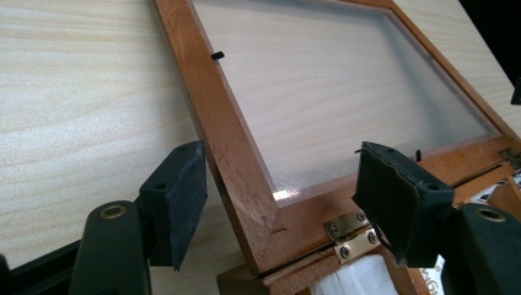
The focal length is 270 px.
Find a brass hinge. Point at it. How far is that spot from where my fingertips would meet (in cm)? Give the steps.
Where the fingertips would meet: at (284, 162), depth: about 11.2 cm
Brass hinge: at (349, 230), depth: about 10.4 cm
Forward = object depth - fingertip depth = 10.4 - 11.2 = -0.8 cm
Right of the fingertips: about 2.5 cm
Down from the fingertips: about 2.6 cm
Straight-line distance = sqrt(forward^2 + right^2 + down^2) = sqrt((-0.8)^2 + 2.5^2 + 2.6^2) = 3.7 cm
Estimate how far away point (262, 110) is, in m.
0.171
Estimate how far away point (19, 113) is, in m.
0.113
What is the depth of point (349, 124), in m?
0.204
